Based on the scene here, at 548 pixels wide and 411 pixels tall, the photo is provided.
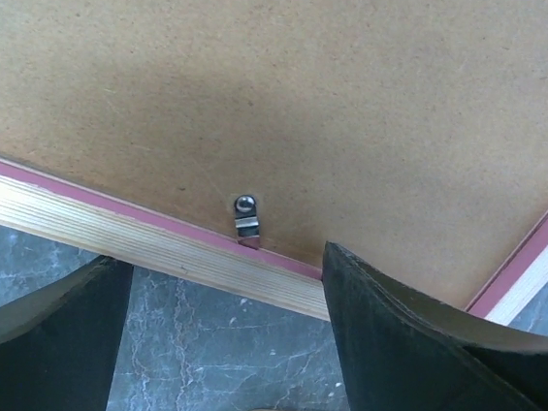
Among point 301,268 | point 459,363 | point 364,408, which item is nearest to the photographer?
point 459,363

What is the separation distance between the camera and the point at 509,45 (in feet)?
0.454

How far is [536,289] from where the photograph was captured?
0.182 metres

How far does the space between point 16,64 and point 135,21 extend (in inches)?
1.32

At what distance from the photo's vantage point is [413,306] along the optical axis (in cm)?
9.1

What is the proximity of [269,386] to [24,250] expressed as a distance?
0.415 feet

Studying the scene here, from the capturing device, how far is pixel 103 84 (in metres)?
0.111

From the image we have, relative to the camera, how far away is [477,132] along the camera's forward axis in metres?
0.150

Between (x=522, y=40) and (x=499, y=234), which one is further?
(x=499, y=234)

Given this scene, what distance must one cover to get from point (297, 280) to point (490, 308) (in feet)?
0.286

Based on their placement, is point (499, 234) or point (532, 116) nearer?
point (532, 116)

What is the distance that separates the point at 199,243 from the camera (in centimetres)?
13.6

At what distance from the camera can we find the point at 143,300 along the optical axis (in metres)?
0.159

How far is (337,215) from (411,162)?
0.031 m

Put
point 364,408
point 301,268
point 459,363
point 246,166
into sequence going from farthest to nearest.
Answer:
point 301,268
point 246,166
point 364,408
point 459,363

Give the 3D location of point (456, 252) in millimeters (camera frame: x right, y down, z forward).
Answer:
(71, 19, 173)

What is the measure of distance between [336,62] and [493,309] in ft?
0.410

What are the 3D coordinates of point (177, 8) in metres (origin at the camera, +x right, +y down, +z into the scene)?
(-0.026, -0.052, 0.107)

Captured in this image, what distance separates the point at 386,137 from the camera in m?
0.141

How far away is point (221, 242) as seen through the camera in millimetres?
141

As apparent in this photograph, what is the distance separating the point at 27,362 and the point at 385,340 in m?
0.070

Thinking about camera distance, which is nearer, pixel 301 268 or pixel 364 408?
pixel 364 408

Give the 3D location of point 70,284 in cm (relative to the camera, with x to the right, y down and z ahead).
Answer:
(-5.0, 1.9, 9.7)
